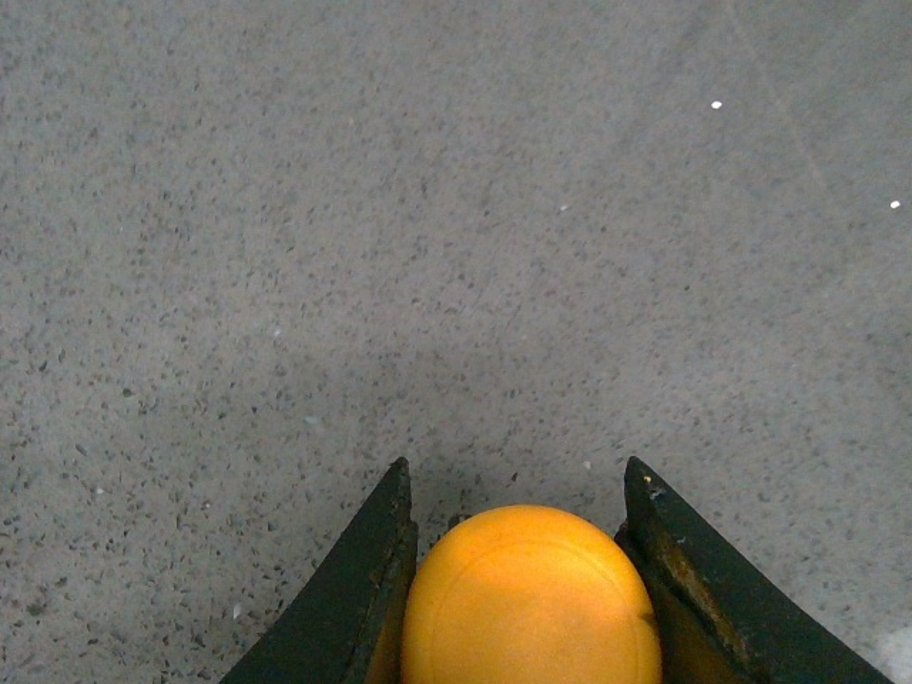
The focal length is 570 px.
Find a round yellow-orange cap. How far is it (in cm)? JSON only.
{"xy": [527, 597], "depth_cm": 7.7}
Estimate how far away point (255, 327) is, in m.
0.202
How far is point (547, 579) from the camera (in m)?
0.078
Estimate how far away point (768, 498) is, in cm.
21.2
